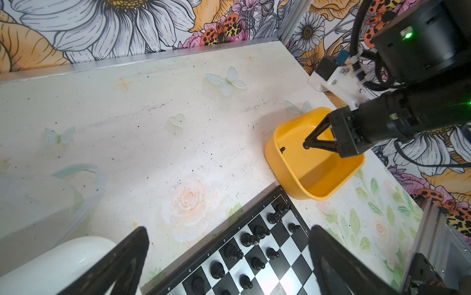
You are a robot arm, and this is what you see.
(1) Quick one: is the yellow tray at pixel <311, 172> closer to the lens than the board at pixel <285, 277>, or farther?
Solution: farther
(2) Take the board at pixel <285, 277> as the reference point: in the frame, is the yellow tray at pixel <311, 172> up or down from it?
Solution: up
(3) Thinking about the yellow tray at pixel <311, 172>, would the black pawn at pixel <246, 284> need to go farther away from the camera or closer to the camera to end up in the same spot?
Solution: farther
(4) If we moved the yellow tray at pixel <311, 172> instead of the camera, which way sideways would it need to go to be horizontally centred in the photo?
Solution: left
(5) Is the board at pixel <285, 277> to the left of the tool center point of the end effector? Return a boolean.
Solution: false
